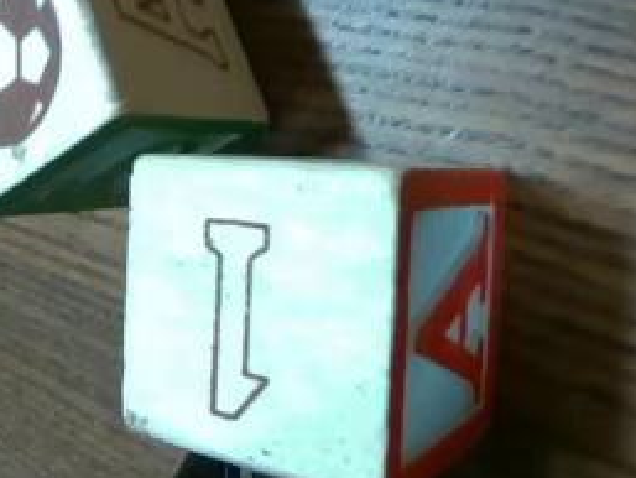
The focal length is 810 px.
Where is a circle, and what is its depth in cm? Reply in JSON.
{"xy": [1, 53], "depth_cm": 9.5}
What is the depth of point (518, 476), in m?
0.09
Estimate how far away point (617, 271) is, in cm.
8.4
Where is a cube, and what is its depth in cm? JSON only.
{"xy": [310, 263], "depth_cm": 7.1}
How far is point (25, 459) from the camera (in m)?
0.14
